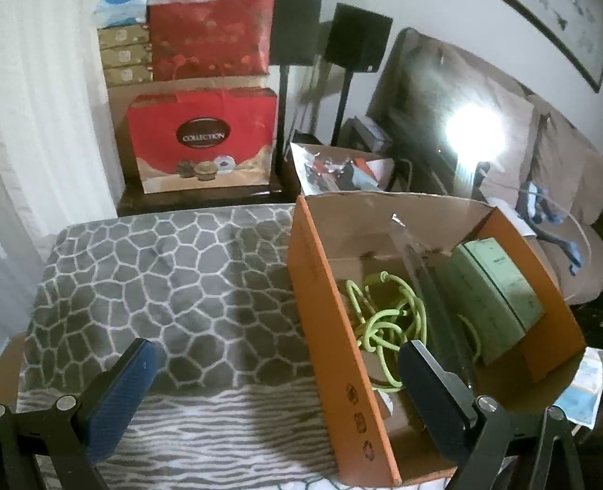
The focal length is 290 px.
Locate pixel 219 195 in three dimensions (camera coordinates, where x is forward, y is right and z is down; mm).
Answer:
(679, -199, -123)

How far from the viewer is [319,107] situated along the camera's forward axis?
1.059 meters

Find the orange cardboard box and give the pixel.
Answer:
[325, 332]

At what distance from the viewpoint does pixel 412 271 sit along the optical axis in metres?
0.260

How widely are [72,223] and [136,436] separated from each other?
405 millimetres

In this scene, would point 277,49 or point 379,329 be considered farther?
point 277,49

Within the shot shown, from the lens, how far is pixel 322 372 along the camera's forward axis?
0.213 metres

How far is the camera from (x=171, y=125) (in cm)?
52.6

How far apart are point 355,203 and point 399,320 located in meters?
0.123

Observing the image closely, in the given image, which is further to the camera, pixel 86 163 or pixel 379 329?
pixel 86 163

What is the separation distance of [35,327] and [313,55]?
824mm

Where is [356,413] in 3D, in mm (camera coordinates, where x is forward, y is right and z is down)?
(149, 35, 100)

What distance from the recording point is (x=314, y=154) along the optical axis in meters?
0.778

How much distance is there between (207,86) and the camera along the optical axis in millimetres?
565

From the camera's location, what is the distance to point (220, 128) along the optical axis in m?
0.574

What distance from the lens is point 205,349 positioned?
0.778 feet

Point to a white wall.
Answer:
(441,1)

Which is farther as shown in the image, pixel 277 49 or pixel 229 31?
pixel 277 49

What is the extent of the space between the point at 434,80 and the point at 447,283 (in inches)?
33.31
